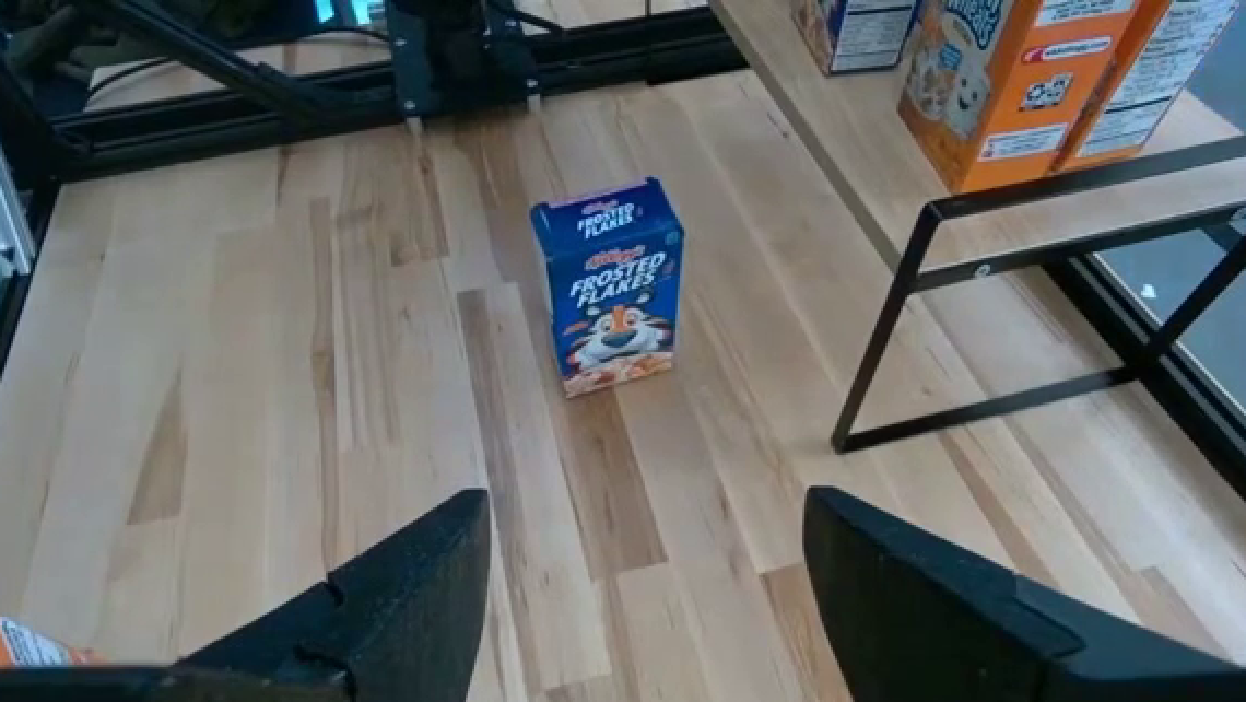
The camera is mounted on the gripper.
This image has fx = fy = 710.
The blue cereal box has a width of 8 cm.
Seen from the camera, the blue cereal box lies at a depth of 38 cm.
